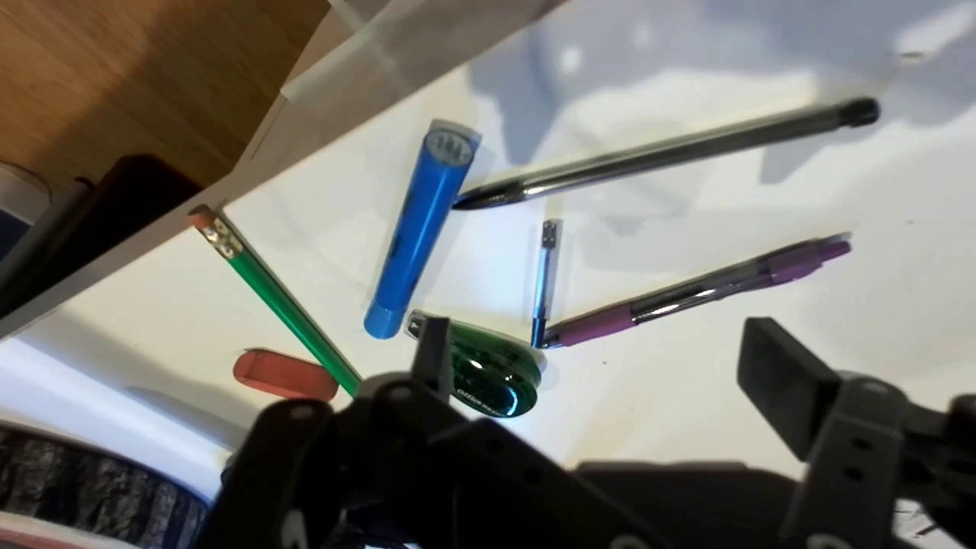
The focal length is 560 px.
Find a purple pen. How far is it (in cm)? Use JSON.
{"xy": [701, 294], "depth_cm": 23.4}
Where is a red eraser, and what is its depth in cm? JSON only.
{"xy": [282, 374], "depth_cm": 32.0}
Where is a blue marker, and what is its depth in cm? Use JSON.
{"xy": [415, 235], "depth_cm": 21.6}
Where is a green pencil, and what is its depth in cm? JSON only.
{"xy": [294, 313], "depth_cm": 28.2}
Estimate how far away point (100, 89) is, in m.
1.174
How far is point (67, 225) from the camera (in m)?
1.135
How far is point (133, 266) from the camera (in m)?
0.275
